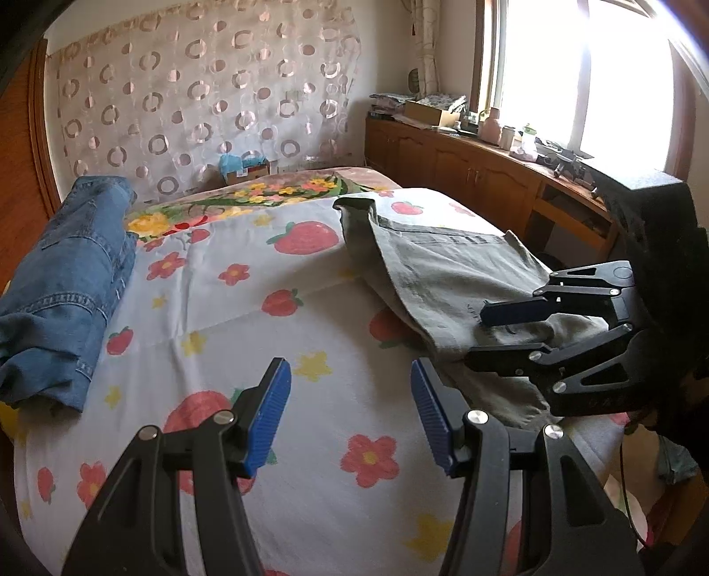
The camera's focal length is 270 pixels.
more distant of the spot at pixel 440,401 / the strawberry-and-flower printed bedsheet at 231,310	The strawberry-and-flower printed bedsheet at 231,310.
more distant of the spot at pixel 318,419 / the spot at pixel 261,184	The spot at pixel 261,184.
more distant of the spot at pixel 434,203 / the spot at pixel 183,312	The spot at pixel 434,203.
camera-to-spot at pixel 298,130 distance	1.685 m.
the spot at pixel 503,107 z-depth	1.324 m.
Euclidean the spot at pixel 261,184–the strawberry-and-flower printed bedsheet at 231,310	1.160 m.
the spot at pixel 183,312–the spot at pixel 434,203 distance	0.387 m.
